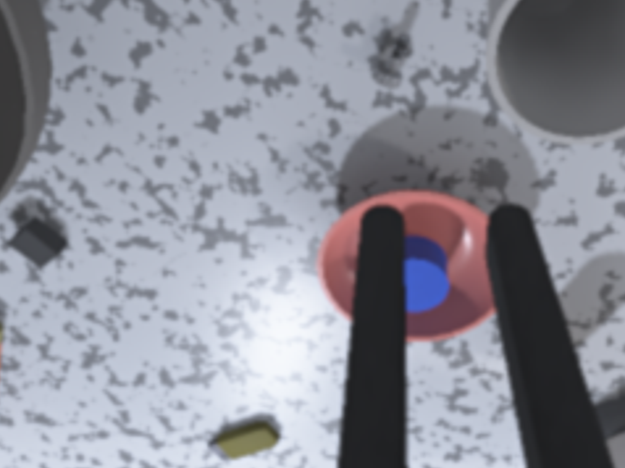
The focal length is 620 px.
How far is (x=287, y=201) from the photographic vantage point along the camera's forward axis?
1.162ft

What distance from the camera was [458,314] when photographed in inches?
14.39

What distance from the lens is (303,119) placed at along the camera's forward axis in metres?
0.32

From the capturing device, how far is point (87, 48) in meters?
0.31

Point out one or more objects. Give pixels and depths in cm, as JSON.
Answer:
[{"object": "cylinder", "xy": [426, 274], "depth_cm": 34.0}, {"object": "bowl", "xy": [429, 224], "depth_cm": 34.5}, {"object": "bolt", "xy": [392, 67], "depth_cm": 28.3}, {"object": "cup", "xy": [586, 32], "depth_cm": 23.7}, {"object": "block", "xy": [38, 243], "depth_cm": 38.3}, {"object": "plug", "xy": [245, 440], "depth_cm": 48.1}]
